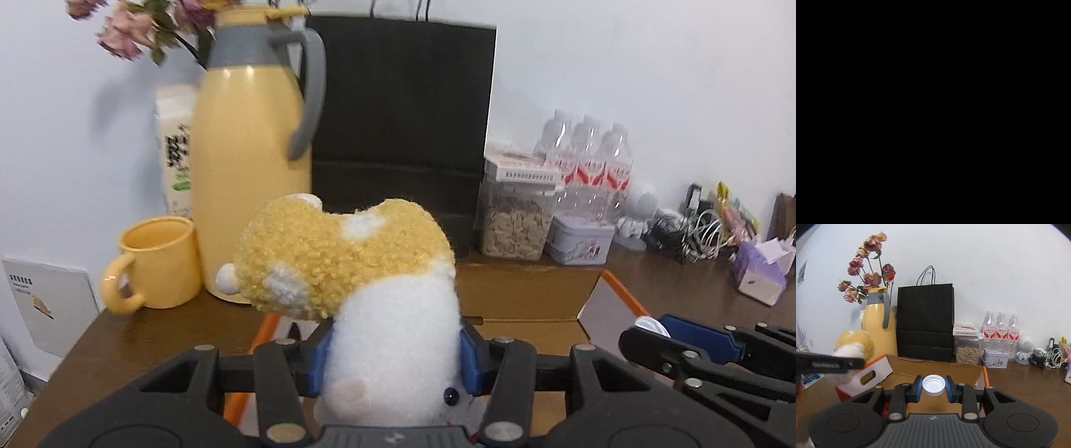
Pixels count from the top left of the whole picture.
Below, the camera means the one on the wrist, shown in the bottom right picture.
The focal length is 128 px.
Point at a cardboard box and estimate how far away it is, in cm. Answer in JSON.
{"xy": [933, 367], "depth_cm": 38.6}
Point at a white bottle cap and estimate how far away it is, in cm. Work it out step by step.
Pixel: (933, 385)
Edge pixels: (933, 374), (933, 396)
Size in the image = 396 − 374 = 22 px
True size ≈ 2.4 cm
Distance from the camera = focal length × true size / size in the image = 128 × 2.4 / 22 = 14.0 cm
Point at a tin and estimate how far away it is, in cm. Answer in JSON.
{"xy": [995, 360], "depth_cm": 47.2}
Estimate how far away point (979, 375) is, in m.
0.350
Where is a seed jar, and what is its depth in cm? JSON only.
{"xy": [968, 351], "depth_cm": 49.9}
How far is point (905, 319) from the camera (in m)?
0.550
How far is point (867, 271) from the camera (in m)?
0.622
